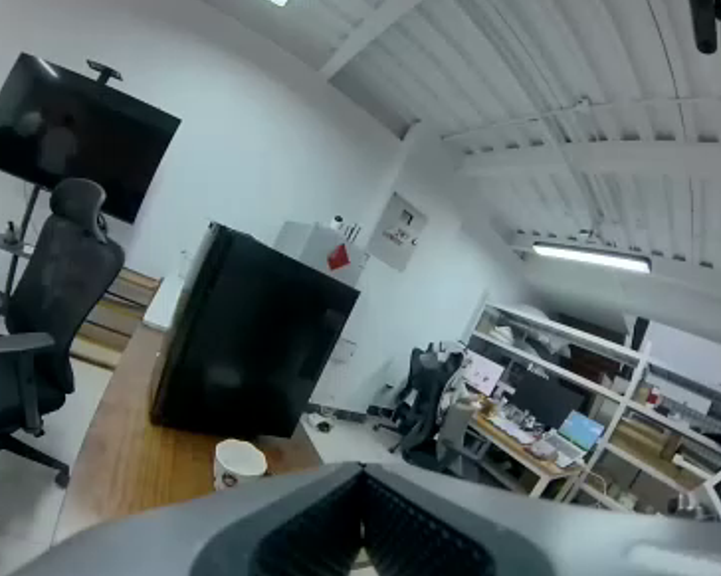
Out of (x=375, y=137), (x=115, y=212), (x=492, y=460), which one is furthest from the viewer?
(x=492, y=460)

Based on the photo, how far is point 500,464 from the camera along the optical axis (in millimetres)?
2876

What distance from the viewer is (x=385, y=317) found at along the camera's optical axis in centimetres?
281.6

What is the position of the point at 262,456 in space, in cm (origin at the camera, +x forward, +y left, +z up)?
(54.6, 20.5, -34.9)

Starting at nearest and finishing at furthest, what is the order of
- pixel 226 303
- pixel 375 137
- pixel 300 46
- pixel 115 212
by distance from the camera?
pixel 226 303, pixel 115 212, pixel 300 46, pixel 375 137

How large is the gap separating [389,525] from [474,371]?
11.072 feet

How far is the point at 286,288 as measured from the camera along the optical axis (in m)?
0.664

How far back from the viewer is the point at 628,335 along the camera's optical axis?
12.165 ft

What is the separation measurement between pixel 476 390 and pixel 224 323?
3.035 metres

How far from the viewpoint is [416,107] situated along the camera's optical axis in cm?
250.6

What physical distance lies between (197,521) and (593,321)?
5.526 meters

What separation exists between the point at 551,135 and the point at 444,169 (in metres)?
1.162

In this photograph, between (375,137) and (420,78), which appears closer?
(420,78)

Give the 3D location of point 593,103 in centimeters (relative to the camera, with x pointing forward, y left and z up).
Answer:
(145.9, -143.2, 117.9)

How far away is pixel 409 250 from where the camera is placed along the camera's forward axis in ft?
9.138

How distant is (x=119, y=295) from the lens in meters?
1.739

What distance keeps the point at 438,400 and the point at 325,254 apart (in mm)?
1192

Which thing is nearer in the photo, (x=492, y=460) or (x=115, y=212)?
(x=115, y=212)

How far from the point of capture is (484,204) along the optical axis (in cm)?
331.9

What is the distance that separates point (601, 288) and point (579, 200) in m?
1.442

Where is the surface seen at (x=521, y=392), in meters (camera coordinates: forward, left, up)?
(2.558, -1.555, -0.980)

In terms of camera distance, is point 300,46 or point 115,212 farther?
point 300,46

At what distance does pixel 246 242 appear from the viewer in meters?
0.598
